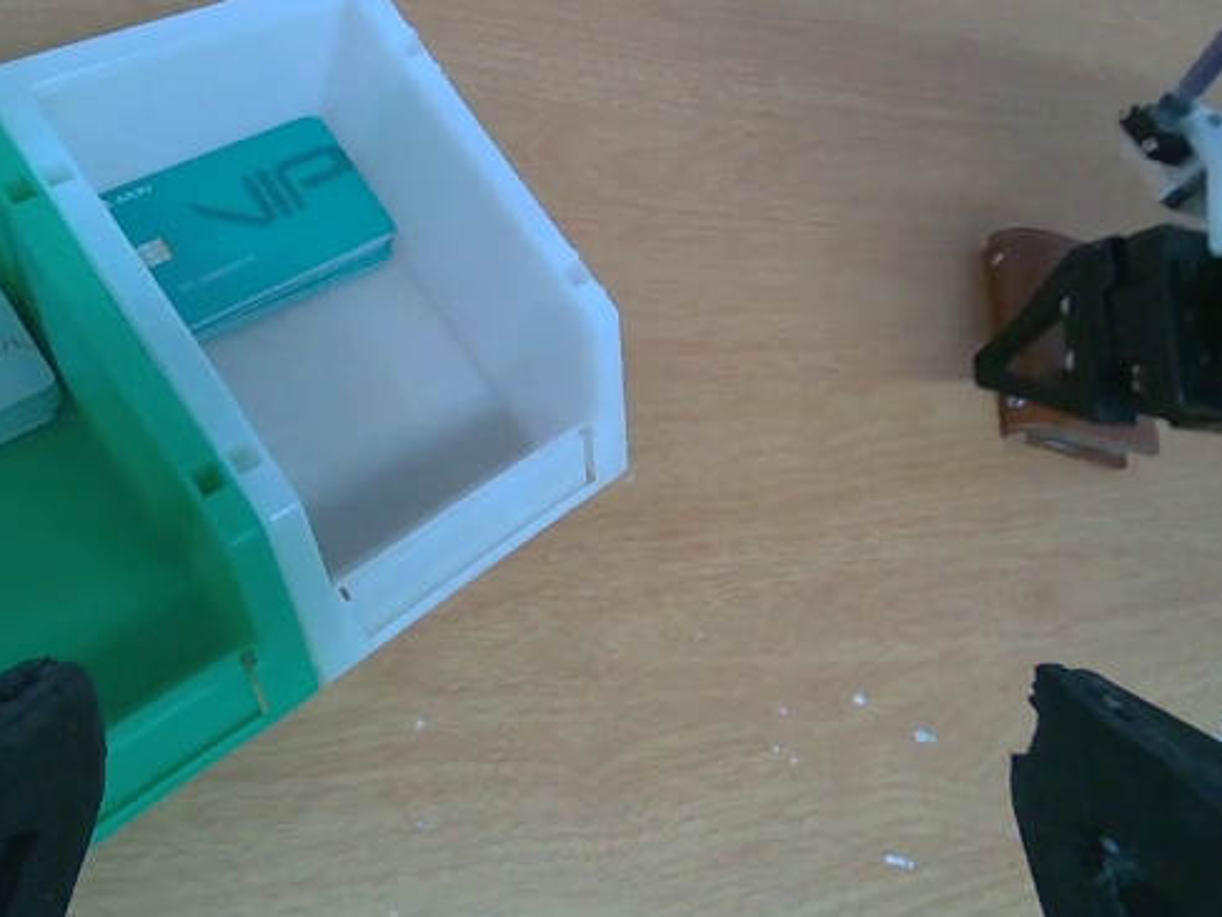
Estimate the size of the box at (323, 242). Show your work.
True size ≈ 18.4 cm
Endpoints: (190, 13), (504, 555)
Size in the image = sqrt((504 - 190)^2 + (555 - 13)^2) = 626 px
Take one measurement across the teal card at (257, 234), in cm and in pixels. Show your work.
True size ≈ 5.7 cm
Endpoints: (223, 148), (284, 301)
Size in the image = sqrt((284 - 223)^2 + (301 - 148)^2) = 165 px
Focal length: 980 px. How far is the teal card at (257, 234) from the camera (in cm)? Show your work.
Depth = focal length * true size / size in the image = 980 * 5.7 / 165 = 33.9 cm
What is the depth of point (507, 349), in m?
0.332
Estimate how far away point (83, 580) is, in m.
0.284
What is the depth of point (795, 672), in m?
0.357
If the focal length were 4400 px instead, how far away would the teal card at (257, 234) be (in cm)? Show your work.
Depth = focal length * true size / size in the image = 4400 * 5.7 / 165 = 152.0 cm
